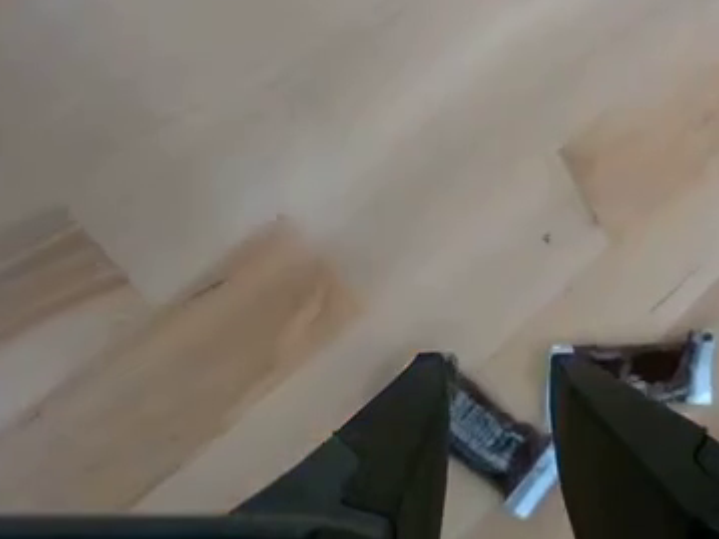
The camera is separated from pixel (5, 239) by 19.1cm.
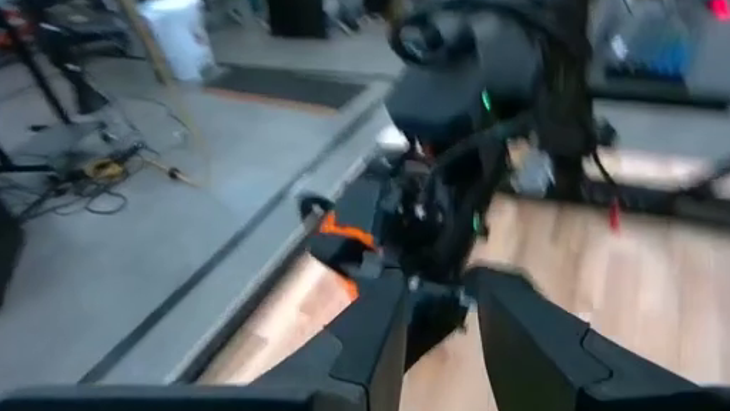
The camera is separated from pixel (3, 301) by 217.3cm.
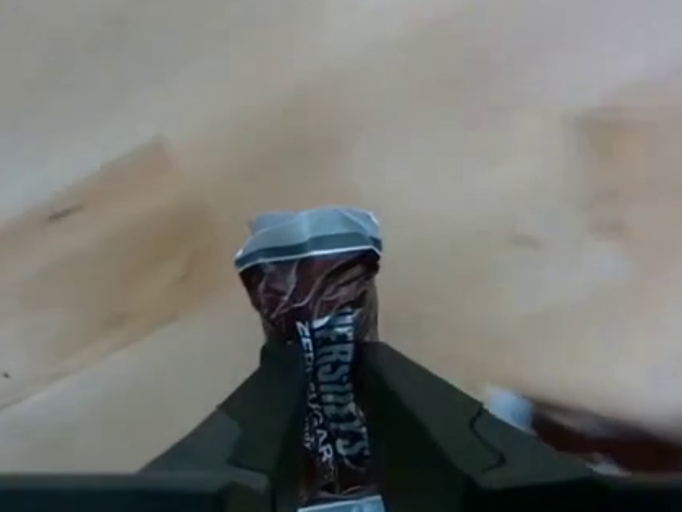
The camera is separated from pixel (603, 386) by 15.1cm.
